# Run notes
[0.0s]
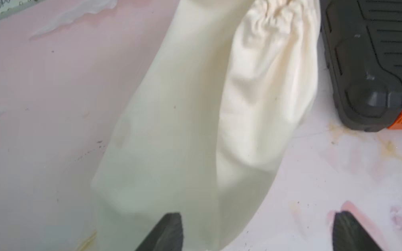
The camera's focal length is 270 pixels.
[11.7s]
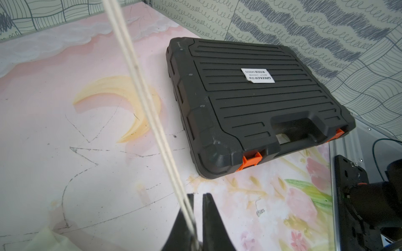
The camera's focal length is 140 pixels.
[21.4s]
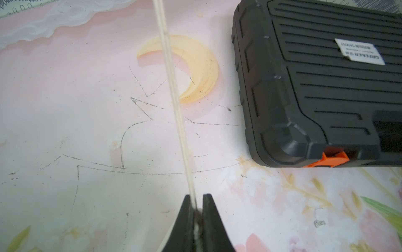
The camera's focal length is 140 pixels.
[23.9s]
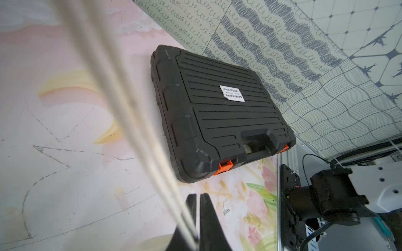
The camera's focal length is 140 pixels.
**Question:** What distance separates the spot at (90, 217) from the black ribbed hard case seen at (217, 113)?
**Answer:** I'd say 0.244 meters.

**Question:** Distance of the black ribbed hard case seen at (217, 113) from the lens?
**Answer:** The depth is 0.285 meters.

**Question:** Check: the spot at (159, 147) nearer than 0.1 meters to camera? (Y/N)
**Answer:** N

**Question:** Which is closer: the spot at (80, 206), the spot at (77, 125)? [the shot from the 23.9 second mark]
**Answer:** I'd say the spot at (80, 206).

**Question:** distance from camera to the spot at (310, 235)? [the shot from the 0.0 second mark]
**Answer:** 0.290 meters.

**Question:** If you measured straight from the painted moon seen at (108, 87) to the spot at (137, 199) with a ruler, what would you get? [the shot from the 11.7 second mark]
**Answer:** Just about 0.211 meters.

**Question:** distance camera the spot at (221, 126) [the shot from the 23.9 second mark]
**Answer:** Roughly 0.271 meters.

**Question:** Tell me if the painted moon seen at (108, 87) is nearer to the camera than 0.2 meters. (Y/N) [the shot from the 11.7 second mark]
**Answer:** N

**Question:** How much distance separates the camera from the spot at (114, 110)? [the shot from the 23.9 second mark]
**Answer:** Depth: 0.263 meters.

